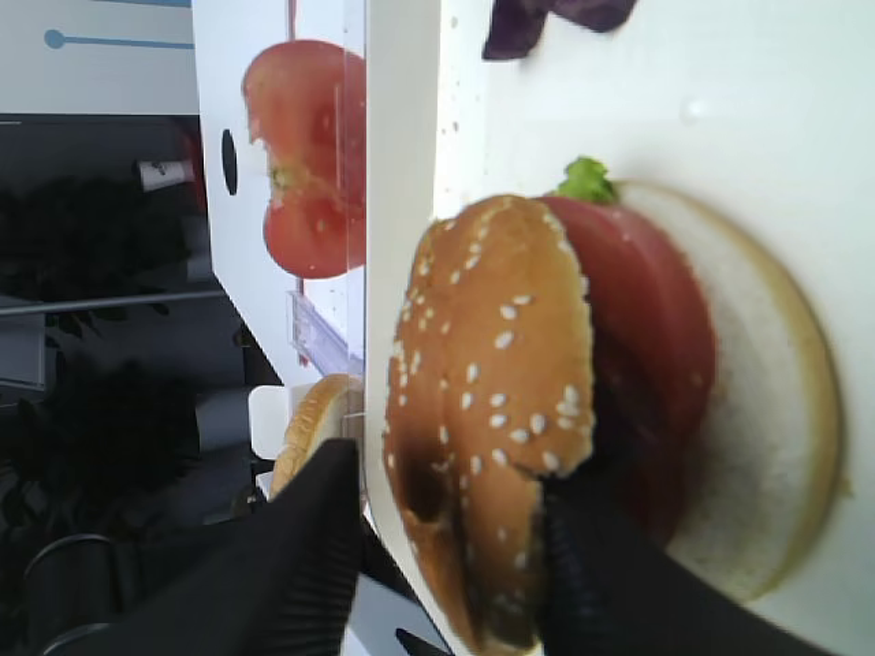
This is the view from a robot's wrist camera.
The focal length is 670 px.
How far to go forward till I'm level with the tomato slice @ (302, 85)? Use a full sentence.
The approach depth from the fingertips to the tomato slice @ (302, 85) is about 16.3 cm.
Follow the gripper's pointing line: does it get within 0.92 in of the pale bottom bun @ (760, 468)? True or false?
False.
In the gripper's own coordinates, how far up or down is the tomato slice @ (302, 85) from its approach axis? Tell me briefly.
Shift 5.9 cm up.
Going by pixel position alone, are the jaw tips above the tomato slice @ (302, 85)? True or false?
False.
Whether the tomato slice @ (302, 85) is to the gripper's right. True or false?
False.
